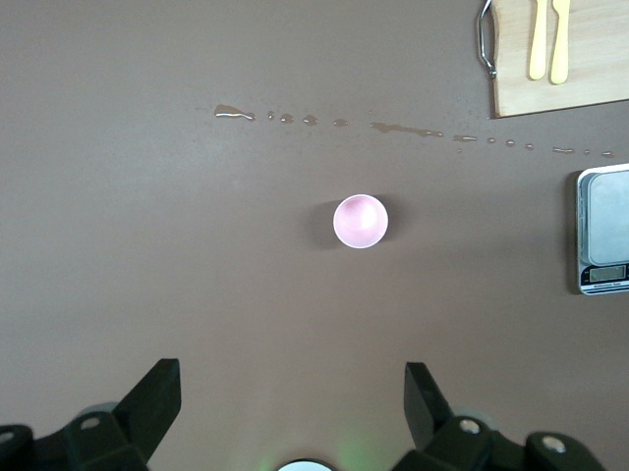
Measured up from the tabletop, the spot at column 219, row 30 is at 0.0 centimeters.
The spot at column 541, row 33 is 2.1 centimeters above the tabletop.
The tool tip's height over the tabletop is 46.8 centimeters.
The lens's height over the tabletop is 61.7 centimeters.
